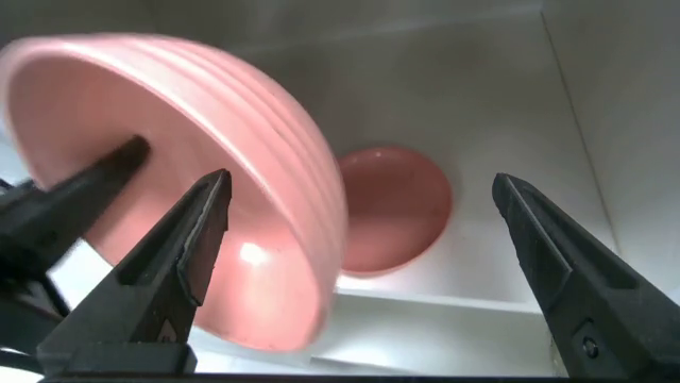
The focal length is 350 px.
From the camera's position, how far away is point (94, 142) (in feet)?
0.57

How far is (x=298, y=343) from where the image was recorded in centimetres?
15.7

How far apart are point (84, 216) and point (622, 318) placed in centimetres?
21.2

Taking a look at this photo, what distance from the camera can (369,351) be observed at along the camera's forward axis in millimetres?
561

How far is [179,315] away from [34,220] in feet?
0.41

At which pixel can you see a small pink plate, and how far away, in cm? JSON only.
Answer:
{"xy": [388, 207], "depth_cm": 39.1}

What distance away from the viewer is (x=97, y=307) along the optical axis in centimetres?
6.8

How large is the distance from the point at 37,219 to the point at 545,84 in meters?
0.54

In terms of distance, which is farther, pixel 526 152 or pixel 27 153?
pixel 526 152

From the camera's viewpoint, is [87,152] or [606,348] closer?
[606,348]

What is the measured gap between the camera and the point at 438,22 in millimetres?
597

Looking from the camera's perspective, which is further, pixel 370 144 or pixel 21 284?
pixel 370 144

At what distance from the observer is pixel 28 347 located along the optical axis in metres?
0.16

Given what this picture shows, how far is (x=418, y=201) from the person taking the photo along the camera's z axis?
385mm

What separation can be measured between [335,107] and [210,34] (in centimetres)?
31.7

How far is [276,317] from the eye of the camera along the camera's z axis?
0.18 m

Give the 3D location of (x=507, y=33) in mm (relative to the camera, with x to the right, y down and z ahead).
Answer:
(276, -258, 563)

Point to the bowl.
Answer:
(283,176)

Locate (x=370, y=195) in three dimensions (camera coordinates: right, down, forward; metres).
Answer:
(0.036, 0.006, 0.408)
